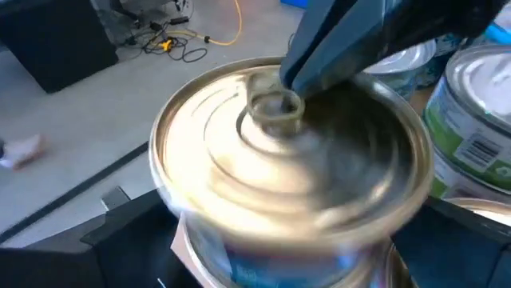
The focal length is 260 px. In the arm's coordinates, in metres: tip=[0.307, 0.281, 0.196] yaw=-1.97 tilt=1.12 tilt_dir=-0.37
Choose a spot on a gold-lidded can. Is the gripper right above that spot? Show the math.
Gold-lidded can: pixel (291, 160)
Spot straight below the gripper: (281, 192)
Error right in the picture ≈ 0.003 m
Error up in the picture ≈ -0.005 m (measured in the arm's xy plane; from this camera angle, the point appears above the landing spot)
Picture right, in the arm's axes = (cos(yaw), sin(yaw)) = (cos(-1.97), sin(-1.97)) = (-0.389, -0.921)
Picture up, in the arm's axes = (-sin(yaw), cos(yaw)) = (0.921, -0.389)
Move = error right × picture right + error up × picture up = 0.003 × (-0.389, -0.921) + (-0.005) × (0.921, -0.389) = (-0.006, -0.001) m
New position = tip + move = (0.307, 0.281) + (-0.006, -0.001) = (0.301, 0.280) m
Length of the move = √((-0.006)² + (-0.001)²) = 0.006 m
Lined up (within 0.02 m)? 0.006 < 0.02, so yes
